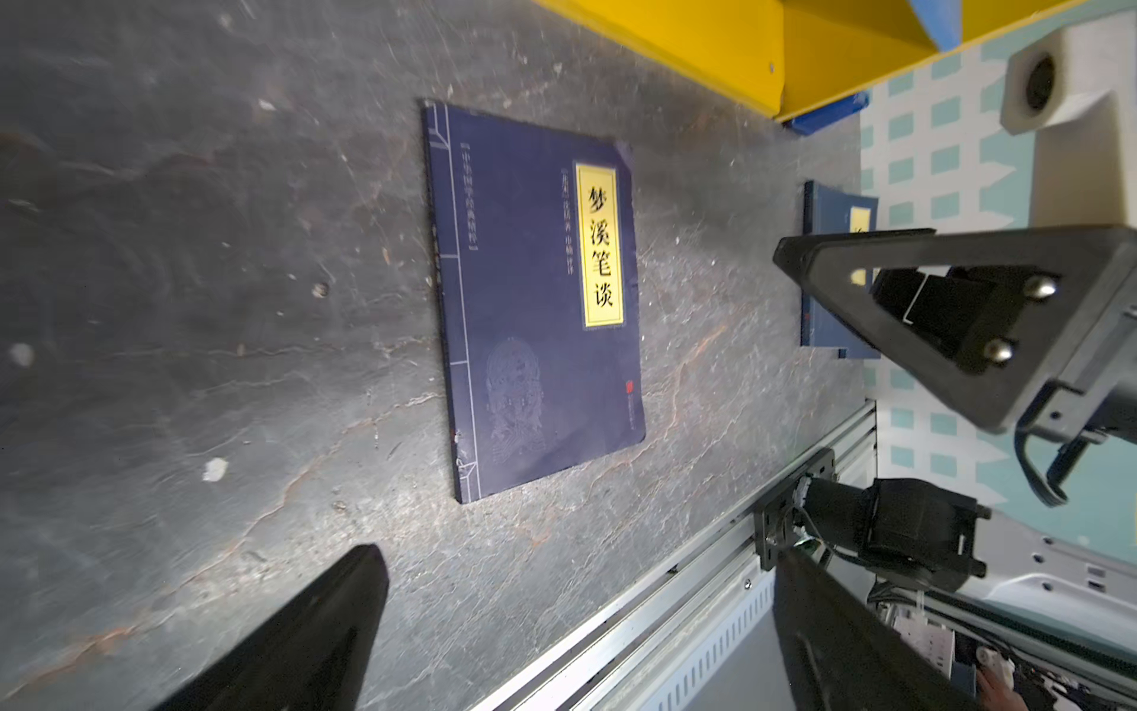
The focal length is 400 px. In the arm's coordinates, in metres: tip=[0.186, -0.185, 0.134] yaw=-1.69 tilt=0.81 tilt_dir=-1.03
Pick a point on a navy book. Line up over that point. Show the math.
Navy book: at (530, 188)
Where the gripper would land: (407, 456)
Gap right in the picture ≈ 0.064 m
Gap up in the picture ≈ 0.132 m
Picture right, in the arm's axes = (cos(yaw), sin(yaw)) = (cos(-1.69), sin(-1.69)) = (-0.119, -0.993)
Picture up, in the arm's axes = (-sin(yaw), cos(yaw)) = (0.993, -0.119)
Move = gap right · picture right + gap up · picture up = 0.064 · (-0.119, -0.993) + 0.132 · (0.993, -0.119) = (0.123, -0.079) m
Goal = tip + move = (0.186, -0.185) + (0.123, -0.079) = (0.309, -0.264) m
Length of the move = √(0.123² + (-0.079)²) = 0.146 m
Lined up before the move (within 0.02 m)? 0.146 ≥ 0.02, so no
